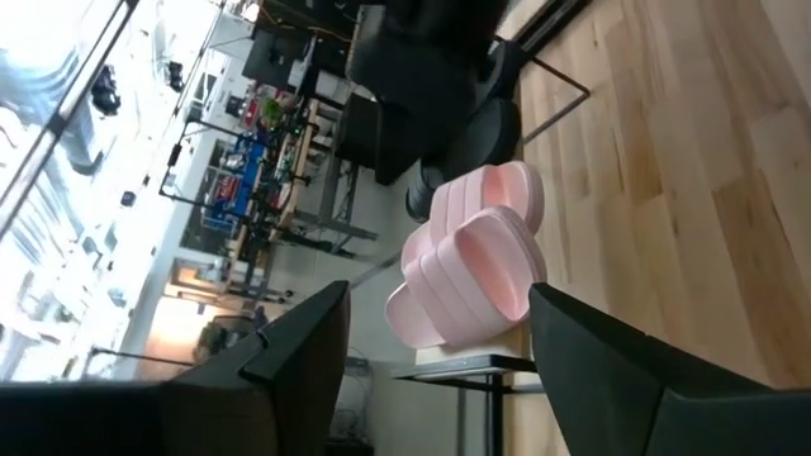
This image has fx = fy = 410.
### What side-to-side motion aligns the claw with the pink slides located at (475, 253), in inches? Reply in plain English.
Should be 2.0 in right.

### What is the depth gap between the gripper fingertips and the pink slides located at (475, 253), along the approach direction only, in inches? Reply in plain English.
9.9 in more.

